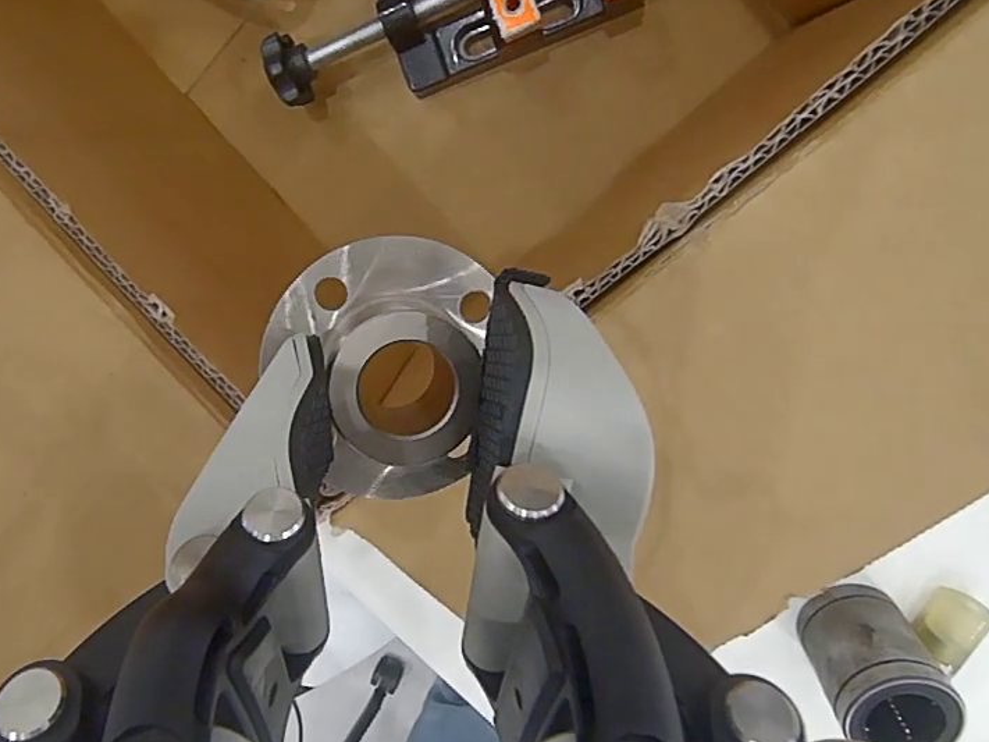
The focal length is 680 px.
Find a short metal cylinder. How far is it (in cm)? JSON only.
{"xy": [881, 673], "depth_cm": 28.6}
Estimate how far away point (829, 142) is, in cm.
15.0
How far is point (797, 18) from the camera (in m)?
0.27
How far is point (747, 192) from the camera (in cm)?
15.7
